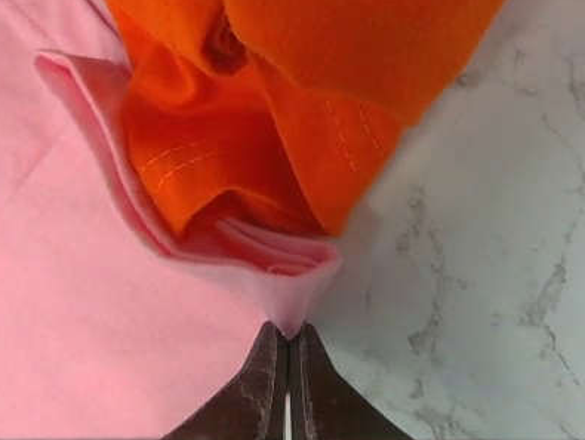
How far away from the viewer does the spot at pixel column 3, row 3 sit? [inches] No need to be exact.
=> Its depth is about 8 inches.
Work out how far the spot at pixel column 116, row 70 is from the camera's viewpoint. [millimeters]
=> The depth is 162 millimeters.
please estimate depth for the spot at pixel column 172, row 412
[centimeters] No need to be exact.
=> Close to 18 centimeters.
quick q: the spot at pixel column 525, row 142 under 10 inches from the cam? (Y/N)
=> Y
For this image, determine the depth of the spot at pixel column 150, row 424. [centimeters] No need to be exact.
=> The spot at pixel column 150, row 424 sits about 19 centimeters away.
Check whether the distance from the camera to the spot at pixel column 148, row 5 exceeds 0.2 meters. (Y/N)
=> N
